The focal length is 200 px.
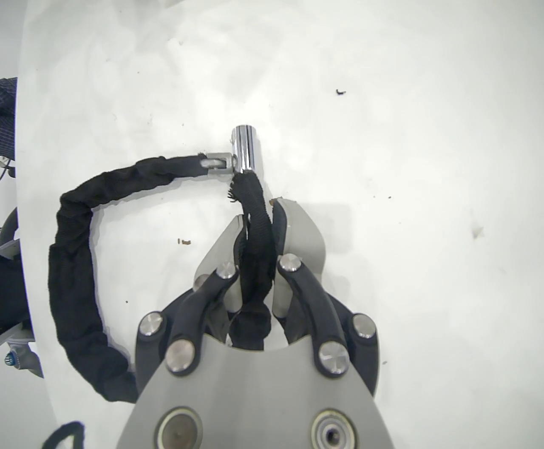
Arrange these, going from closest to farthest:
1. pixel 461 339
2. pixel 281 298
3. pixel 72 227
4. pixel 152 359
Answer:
pixel 152 359
pixel 281 298
pixel 461 339
pixel 72 227

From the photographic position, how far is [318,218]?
144 mm

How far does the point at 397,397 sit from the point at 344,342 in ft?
0.413

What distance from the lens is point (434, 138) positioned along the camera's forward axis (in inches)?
5.06

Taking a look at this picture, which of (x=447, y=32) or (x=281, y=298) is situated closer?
(x=281, y=298)

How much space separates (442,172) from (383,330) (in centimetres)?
11.3

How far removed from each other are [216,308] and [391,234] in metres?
0.121

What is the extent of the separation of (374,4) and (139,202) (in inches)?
9.84

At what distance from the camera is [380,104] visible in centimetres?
13.7

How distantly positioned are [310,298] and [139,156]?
0.184 m

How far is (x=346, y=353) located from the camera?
0.183 ft

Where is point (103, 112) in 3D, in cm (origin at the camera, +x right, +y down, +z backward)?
(-15.2, -10.4, -19.2)

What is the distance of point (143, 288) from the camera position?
171 millimetres

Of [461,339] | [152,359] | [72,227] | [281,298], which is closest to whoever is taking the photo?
[152,359]

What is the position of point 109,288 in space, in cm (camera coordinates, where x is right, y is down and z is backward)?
(-13.4, 6.2, -17.9)

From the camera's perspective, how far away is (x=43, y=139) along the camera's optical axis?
0.209m

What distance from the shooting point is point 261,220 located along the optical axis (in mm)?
108

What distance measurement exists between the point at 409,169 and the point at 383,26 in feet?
0.366

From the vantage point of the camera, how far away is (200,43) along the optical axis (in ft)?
0.564

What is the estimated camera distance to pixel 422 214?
0.129 m

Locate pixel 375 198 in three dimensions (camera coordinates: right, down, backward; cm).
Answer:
(7.9, -1.4, -13.6)

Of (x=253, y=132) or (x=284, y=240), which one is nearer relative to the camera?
(x=284, y=240)
